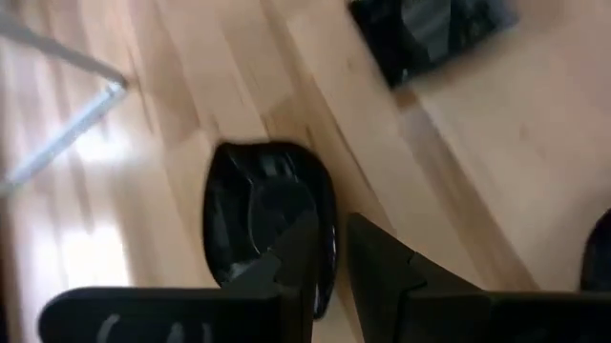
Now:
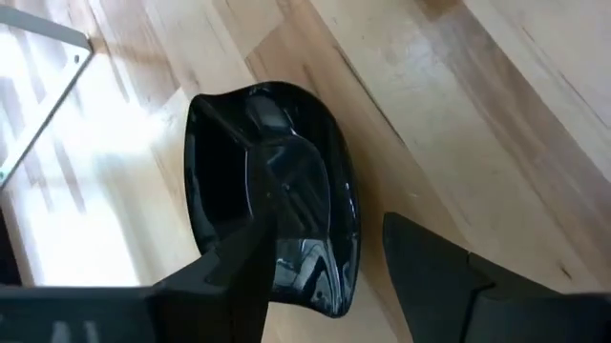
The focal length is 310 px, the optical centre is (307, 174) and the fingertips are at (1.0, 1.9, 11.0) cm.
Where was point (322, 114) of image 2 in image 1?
[318, 170]
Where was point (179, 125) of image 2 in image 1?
[196, 159]
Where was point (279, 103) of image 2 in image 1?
[287, 159]
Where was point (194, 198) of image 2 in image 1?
[214, 219]
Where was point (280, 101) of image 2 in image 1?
[287, 157]
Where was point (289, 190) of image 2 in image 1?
[286, 221]
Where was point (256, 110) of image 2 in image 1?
[268, 161]
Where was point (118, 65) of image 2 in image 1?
[149, 104]
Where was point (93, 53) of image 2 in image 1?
[126, 91]
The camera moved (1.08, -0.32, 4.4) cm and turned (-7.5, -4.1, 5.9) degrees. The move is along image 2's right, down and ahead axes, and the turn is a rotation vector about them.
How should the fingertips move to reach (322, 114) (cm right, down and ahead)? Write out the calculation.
Same point in image 1: (318, 170)
Lens distortion: small
Without the rotation = (318, 170) rotated by (7.5, 4.1, -5.9) degrees = (338, 127)
Shift in x = 338 − 322 = 16 px
Pixels from centre = 338 − 307 = 31 px
Depth = (focal length × move right − pixels from centre × move ahead) / shift = (310 × 1.08 − 31 × 4.4) / 16 = (334.8 − 136.4) / 16 = 198.4 / 16 = 12.4 cm
Right of the camera = (x − centre x) × depth / focal length = (322 − 307) × 12.4 / 310 = 0.6 cm
Down from the camera = (y − centre y) × depth / focal length = (114 − 174) × 12.4 / 310 = -2.4 cm
Offset = (right, down, depth) − fingertips = (0.6, -2.4, 12.4) − (1.0, 1.9, 11.0) = (-0.4, -4.3, 1.4) cm
Between the fingers? no
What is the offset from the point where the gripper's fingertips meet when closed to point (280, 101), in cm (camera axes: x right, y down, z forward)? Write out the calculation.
Same point in image 1: (287, 157)
Lens distortion: small
Without the rotation = (287, 157) rotated by (7.5, 4.1, -5.9) degrees = (305, 117)
Shift in x = 305 − 280 = 25 px
Pixels from centre = 305 − 307 = -2 px
Depth = (focal length × move right − pixels from centre × move ahead) / shift = (310 × 1.08 − (-2) × 4.4) / 25 = (334.8 − (-8.8)) / 25 = 343.6 / 25 = 13.7 cm
Right of the camera = (x − centre x) × depth / focal length = (280 − 307) × 13.7 / 310 = -1.2 cm
Down from the camera = (y − centre y) × depth / focal length = (101 − 174) × 13.7 / 310 = -3.2 cm
Offset = (right, down, depth) − fingertips = (-1.2, -3.2, 13.7) − (1.0, 1.9, 11.0) = (-2.2, -5.1, 2.7) cm
Between the fingers? no
